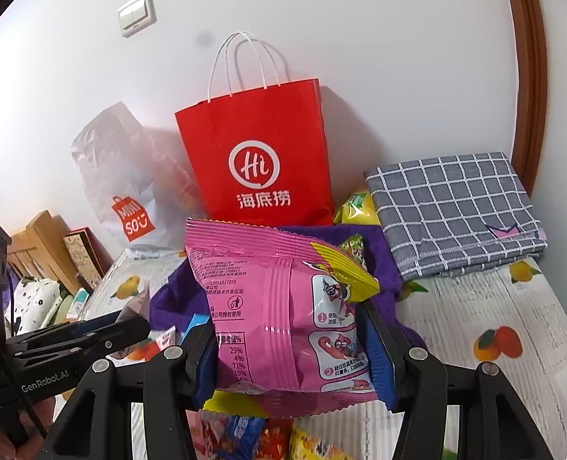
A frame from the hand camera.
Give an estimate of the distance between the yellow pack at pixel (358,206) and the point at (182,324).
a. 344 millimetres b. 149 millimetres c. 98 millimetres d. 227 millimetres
a
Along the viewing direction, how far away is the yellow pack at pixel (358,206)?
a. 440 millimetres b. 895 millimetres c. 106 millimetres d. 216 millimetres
a
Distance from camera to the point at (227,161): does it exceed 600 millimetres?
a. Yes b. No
b
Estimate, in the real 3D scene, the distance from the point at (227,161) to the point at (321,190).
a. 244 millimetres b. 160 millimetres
b
